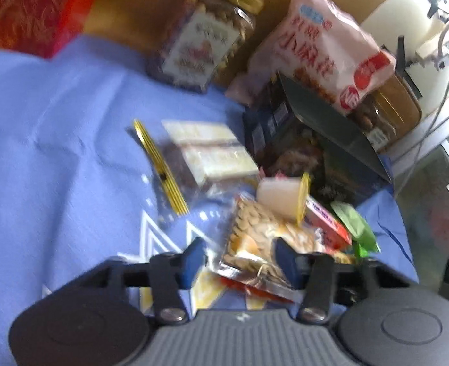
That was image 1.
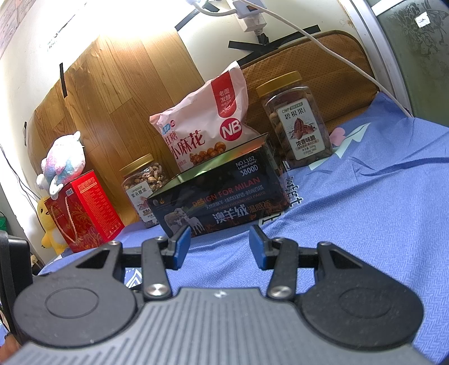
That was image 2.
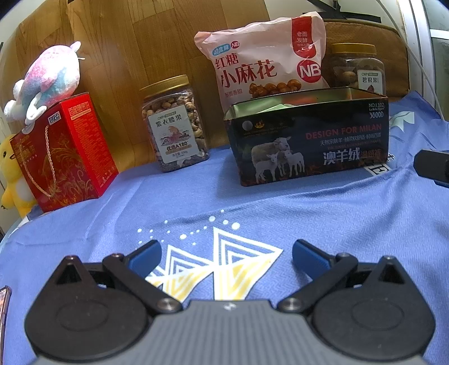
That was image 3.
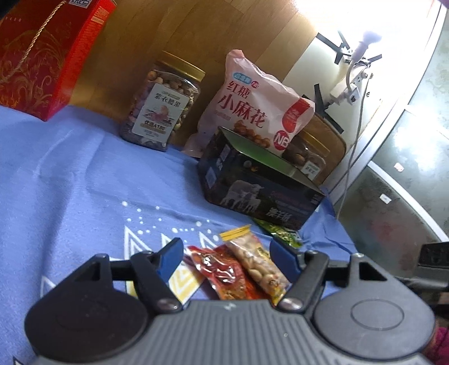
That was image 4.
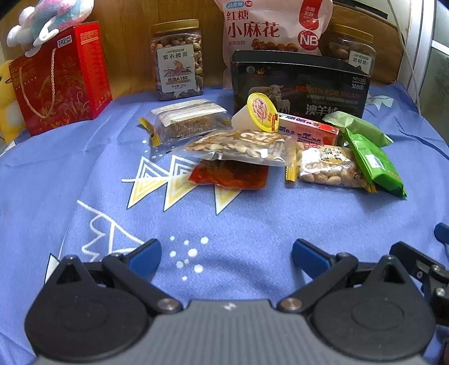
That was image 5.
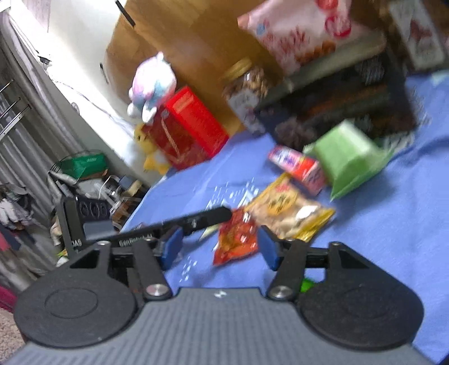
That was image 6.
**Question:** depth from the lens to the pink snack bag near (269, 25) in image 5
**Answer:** 278 mm.

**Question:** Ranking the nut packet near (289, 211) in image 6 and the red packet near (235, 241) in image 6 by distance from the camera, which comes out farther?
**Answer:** The red packet.

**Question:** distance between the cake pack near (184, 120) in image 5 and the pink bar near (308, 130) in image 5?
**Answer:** 141 mm.

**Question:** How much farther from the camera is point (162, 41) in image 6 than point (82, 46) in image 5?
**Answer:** 248 mm.

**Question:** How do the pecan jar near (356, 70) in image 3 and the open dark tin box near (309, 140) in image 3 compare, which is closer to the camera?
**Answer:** The open dark tin box.

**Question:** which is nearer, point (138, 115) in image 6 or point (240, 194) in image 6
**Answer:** Point (240, 194) in image 6.

